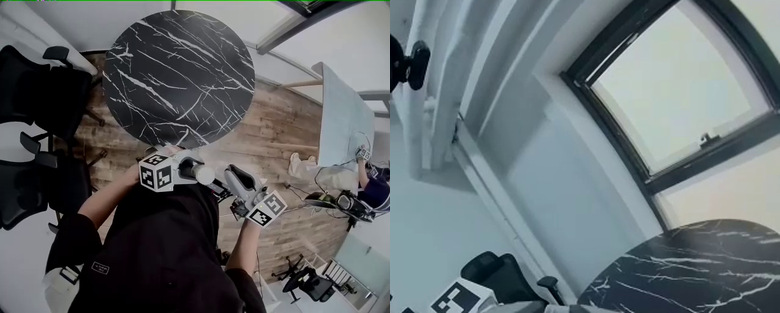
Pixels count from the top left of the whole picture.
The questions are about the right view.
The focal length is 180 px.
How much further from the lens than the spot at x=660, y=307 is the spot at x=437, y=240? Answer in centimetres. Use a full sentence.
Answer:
Taking the spot at x=660, y=307 as the reference, the spot at x=437, y=240 is farther away by 60.8 cm.
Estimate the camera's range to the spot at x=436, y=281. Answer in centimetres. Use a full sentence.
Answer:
The picture puts the spot at x=436, y=281 at a depth of 80.6 cm.
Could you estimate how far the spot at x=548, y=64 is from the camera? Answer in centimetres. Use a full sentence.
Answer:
The spot at x=548, y=64 sits 101.6 cm from the camera.
